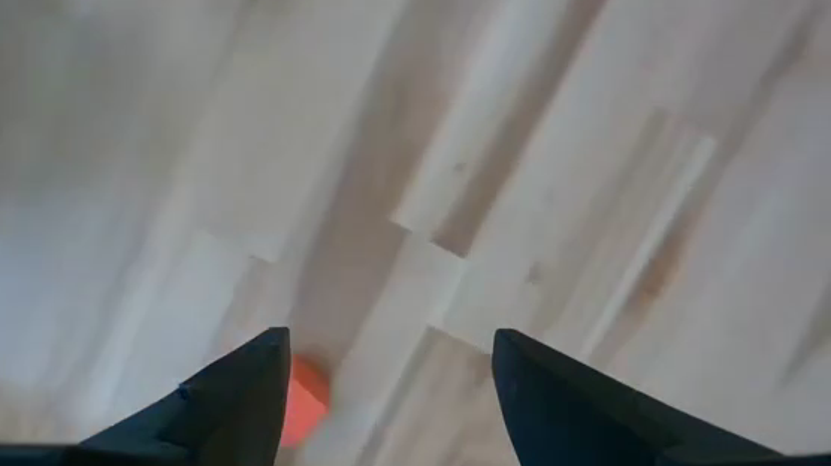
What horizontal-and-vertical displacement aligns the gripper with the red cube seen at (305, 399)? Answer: 3.5 cm to the left / 8.5 cm down
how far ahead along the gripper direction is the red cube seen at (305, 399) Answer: roughly 10.4 cm
